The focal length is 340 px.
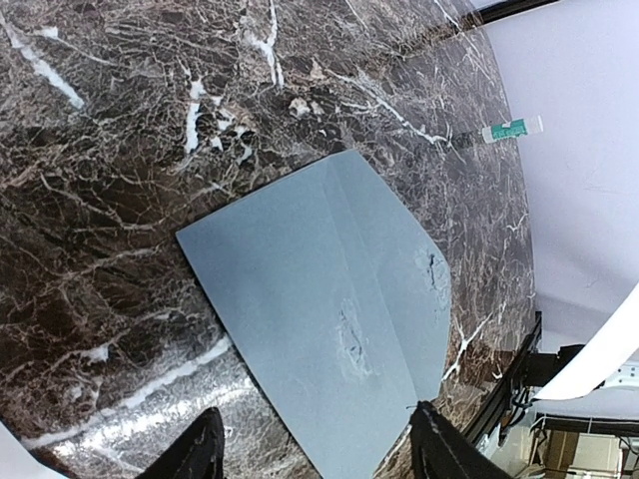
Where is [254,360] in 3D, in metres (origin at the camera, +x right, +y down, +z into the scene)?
(-0.028, 0.059, 0.160)

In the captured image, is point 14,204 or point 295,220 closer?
point 14,204

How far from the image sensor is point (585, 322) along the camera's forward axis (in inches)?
22.75

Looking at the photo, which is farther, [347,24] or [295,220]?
[347,24]

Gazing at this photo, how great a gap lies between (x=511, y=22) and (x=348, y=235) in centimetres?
80.1

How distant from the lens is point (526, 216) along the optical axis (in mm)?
590

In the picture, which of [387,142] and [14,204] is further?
[387,142]

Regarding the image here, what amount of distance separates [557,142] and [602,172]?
12.2cm

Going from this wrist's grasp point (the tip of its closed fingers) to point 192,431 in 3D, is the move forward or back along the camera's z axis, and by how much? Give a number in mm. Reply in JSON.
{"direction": "back", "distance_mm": 17}

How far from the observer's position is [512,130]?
395 mm

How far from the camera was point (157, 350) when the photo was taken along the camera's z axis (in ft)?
0.426

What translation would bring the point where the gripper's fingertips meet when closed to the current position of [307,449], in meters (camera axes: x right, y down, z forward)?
(-0.005, 0.070, 0.085)

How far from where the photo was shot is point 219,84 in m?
0.159

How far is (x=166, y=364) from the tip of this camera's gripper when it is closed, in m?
0.076

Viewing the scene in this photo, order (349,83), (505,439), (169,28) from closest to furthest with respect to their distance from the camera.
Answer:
(169,28) < (349,83) < (505,439)

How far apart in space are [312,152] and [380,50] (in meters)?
0.147

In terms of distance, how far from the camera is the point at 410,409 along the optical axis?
0.251 meters

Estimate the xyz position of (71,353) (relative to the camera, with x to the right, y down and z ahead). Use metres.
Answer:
(-0.093, 0.044, 0.105)

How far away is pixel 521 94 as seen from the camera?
2.090ft

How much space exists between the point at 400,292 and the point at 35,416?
0.236m

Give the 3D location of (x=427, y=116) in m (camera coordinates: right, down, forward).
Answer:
(0.116, -0.124, 0.312)

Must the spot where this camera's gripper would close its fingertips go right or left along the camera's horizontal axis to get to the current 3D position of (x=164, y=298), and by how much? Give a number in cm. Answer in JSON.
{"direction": "left", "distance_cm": 6.4}

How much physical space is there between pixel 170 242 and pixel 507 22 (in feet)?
2.931

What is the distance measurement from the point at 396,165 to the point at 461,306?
0.170 m

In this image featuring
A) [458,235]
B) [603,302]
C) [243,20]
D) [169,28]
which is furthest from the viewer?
[603,302]

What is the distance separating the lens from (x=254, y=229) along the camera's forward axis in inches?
6.52

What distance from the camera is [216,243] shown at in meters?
0.151
